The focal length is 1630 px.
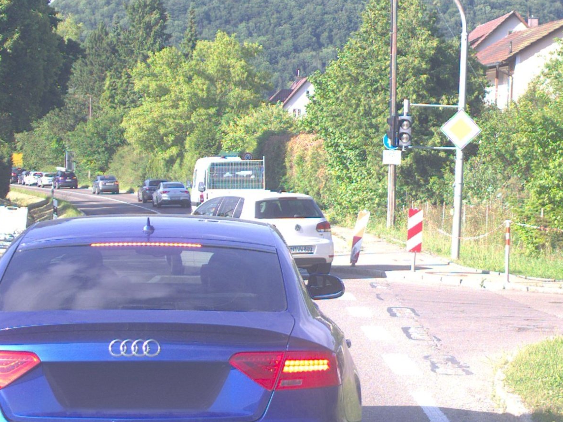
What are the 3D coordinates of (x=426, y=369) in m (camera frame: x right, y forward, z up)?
(1.24, 13.96, -1.36)

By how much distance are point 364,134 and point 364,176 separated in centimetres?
461

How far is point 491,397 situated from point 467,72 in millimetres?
44840

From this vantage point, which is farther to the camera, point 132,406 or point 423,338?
point 423,338

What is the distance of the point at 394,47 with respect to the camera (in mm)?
54999

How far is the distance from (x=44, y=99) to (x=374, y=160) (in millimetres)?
22623

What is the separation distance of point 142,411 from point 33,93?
69.5m

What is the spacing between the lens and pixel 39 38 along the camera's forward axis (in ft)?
251

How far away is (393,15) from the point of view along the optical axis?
5541 centimetres

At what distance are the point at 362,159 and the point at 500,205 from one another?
1548cm

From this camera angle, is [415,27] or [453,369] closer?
[453,369]

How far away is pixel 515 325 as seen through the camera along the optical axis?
64.1 ft

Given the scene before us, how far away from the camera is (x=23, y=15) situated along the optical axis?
71928 millimetres

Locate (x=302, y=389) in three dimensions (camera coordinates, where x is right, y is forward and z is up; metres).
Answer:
(0.08, 6.16, -0.67)

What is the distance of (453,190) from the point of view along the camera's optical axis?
50600 mm

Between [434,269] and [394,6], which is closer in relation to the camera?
[434,269]

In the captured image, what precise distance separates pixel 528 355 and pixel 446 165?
40996 millimetres

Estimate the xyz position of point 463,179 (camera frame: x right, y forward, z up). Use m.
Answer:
(5.62, 50.30, 0.97)

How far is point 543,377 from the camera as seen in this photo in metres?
12.5

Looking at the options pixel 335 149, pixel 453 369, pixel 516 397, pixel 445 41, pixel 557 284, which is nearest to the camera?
pixel 516 397

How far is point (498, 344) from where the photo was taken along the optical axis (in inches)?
649

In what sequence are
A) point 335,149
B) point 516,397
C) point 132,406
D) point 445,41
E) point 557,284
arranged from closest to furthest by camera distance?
point 132,406 < point 516,397 < point 557,284 < point 445,41 < point 335,149

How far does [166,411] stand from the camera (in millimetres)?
6172
